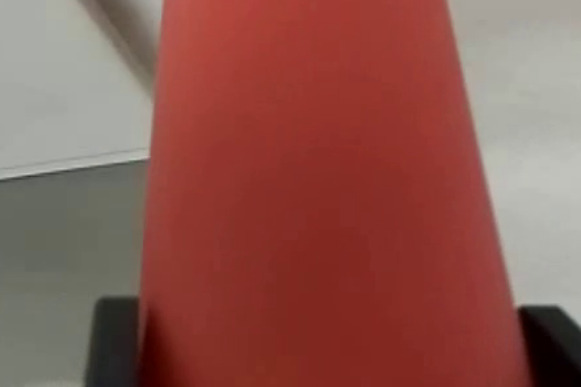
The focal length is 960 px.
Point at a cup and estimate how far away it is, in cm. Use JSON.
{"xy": [315, 163], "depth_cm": 15.7}
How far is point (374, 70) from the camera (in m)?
0.169
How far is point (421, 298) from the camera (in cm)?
14.4
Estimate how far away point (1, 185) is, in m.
0.360
